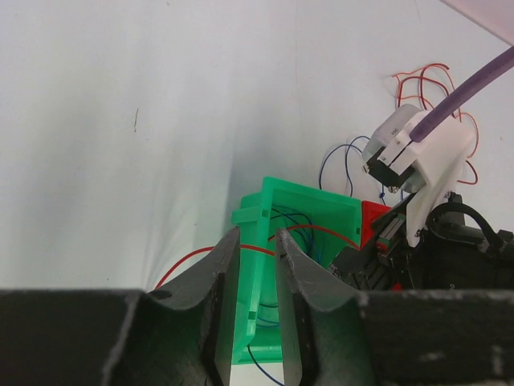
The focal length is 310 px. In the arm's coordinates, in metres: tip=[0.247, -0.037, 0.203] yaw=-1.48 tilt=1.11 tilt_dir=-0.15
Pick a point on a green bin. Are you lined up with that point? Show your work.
Green bin: pixel (336, 212)
Spot straight below the gripper: (174, 240)
Gap right in the picture ≈ 0.169 m
Gap up in the picture ≈ 0.031 m
Picture right, in the arm's axes = (cos(yaw), sin(yaw)) = (cos(-1.48), sin(-1.48)) = (0.091, -0.996)
Picture up, in the arm's axes = (-sin(yaw), cos(yaw)) = (0.996, 0.091)
Move = gap right · picture right + gap up · picture up = 0.169 · (0.091, -0.996) + 0.031 · (0.996, 0.091) = (0.046, -0.166) m
Goal = tip + move = (0.247, -0.037) + (0.046, -0.166) = (0.293, -0.203) m
Distance to move = √(0.046² + (-0.166)²) = 0.172 m
Lined up (within 0.02 m)? 0.172 ≥ 0.02, so no
